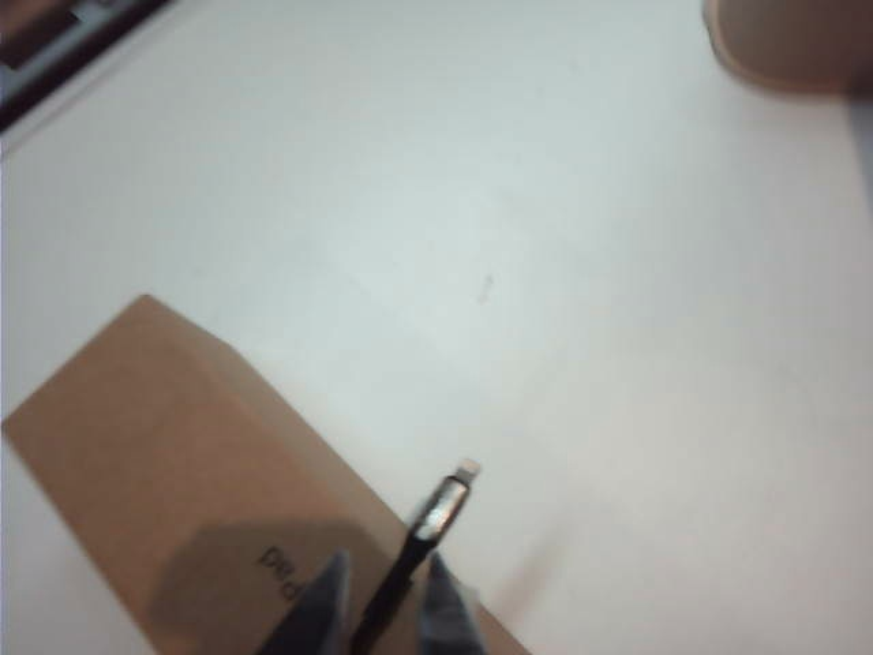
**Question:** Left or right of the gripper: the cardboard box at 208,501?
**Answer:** left

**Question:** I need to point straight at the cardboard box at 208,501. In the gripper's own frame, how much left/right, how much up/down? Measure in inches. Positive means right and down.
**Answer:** -2.6, 2.3

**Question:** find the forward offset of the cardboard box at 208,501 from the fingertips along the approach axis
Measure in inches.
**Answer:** 3.0

